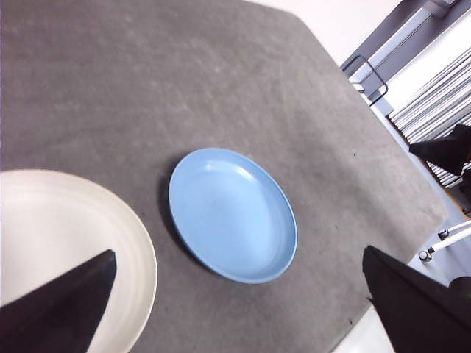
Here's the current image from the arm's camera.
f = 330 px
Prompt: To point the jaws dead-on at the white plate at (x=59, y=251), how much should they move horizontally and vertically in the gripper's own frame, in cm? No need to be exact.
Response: left by 17, then down by 11

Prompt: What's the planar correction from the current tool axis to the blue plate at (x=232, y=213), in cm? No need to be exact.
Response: left by 1, then down by 14

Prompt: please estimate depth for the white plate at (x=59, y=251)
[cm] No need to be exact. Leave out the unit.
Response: 32

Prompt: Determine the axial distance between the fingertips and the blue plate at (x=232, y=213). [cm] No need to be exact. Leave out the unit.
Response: 31

